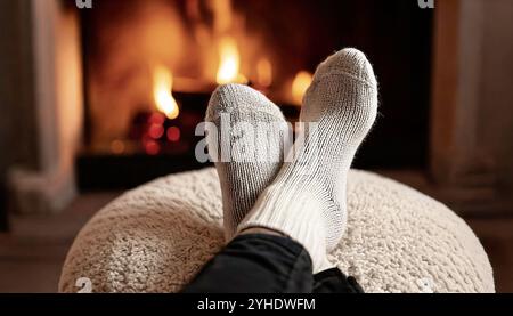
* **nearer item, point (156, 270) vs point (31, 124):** point (156, 270)
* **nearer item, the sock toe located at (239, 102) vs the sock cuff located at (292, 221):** the sock cuff
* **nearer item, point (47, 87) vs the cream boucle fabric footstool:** the cream boucle fabric footstool
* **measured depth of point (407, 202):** 1.53 m
